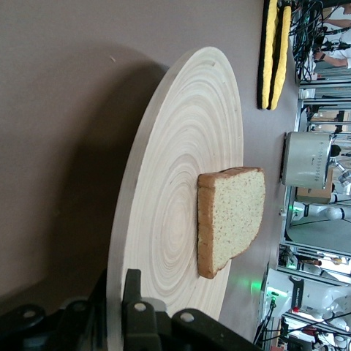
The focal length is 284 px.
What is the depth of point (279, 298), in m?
1.132
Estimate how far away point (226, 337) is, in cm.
9.7
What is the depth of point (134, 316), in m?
0.111
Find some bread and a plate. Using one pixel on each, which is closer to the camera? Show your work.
Bread: at (233, 219), depth ≈ 31.9 cm
Plate: at (185, 161), depth ≈ 24.6 cm
Comparison: 24.6 < 31.9
Answer: plate
